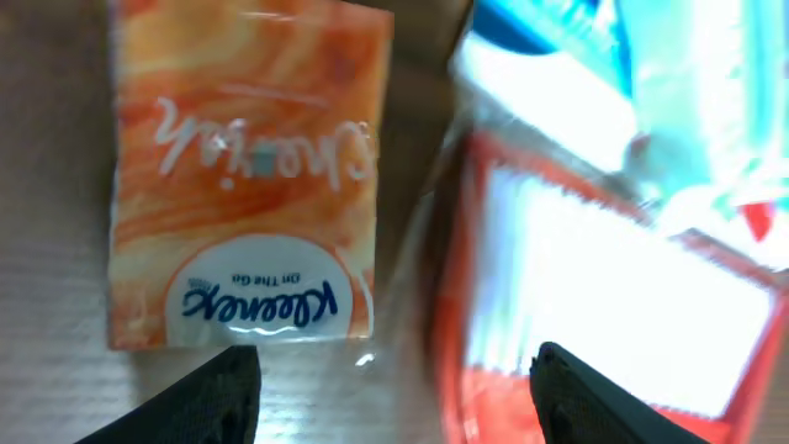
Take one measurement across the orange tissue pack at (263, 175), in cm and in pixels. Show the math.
Actual size ≈ 5.1 cm
Edges: (116, 173), (376, 177)
Apparent size = √((376 − 116)² + (177 − 173)²) = 260 px
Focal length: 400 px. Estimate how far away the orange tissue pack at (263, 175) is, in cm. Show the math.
Depth = focal length × actual size / apparent size = 400 × 5.1 / 260 = 7.8 cm
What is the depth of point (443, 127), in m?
0.12
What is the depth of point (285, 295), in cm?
8.1
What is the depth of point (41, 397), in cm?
9.6
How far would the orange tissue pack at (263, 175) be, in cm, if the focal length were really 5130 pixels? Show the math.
Depth = focal length × actual size / apparent size = 5130 × 5.1 / 260 = 100.6 cm
